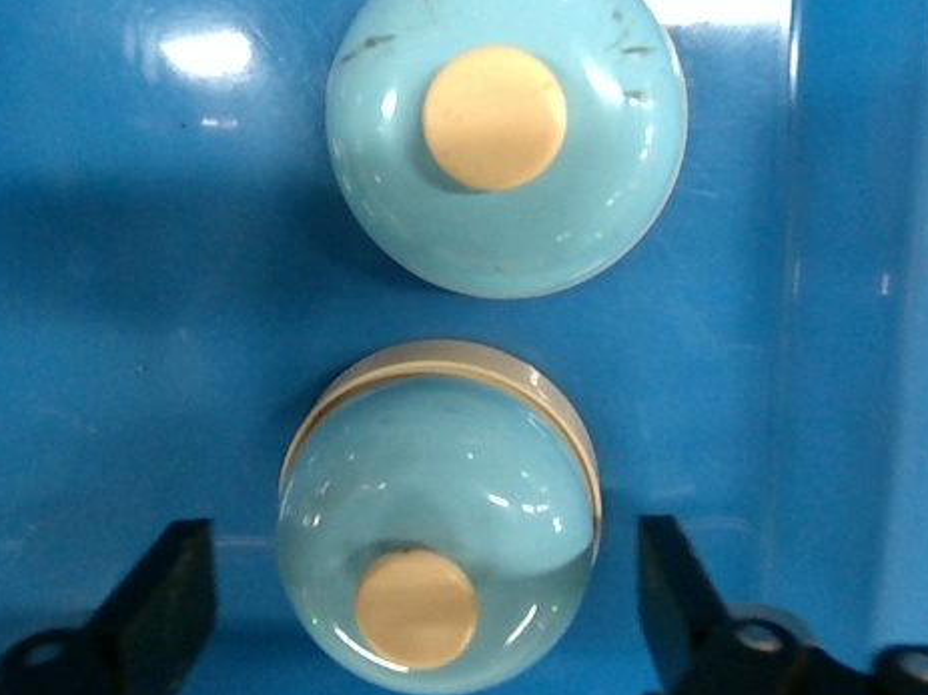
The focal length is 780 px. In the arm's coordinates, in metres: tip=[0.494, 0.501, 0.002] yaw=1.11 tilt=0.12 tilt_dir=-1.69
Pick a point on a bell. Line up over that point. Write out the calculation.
Bell: at (441, 539)
Spot straight below the gripper: (424, 535)
Error right in the picture ~ 0.010 m
Error up in the picture ~ 0.021 m
Picture right, in the arm's axes = (cos(yaw), sin(yaw)) = (cos(1.11), sin(1.11)) = (0.445, 0.896)
Picture up, in the arm's axes = (-sin(yaw), cos(yaw)) = (-0.896, 0.445)
Move = error right * picture right + error up * picture up = 0.010 * (0.445, 0.896) + 0.021 * (-0.896, 0.445) = (-0.014, 0.018) m
New position = tip + move = (0.494, 0.501) + (-0.014, 0.018) = (0.480, 0.519) m
Length of the move = sqrt((-0.014)**2 + 0.018**2) = 0.023 m
Lined up already (within 0.02 m)? 0.023 >= 0.02, so no
